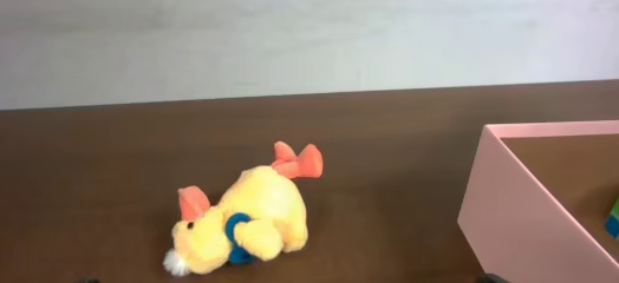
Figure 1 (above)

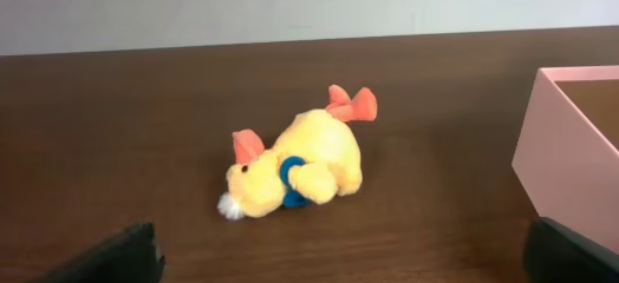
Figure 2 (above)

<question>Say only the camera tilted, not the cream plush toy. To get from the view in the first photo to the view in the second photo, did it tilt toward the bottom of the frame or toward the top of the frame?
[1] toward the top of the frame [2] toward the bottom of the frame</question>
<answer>[2]</answer>
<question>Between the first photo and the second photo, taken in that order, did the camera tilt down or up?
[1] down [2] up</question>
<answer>[1]</answer>
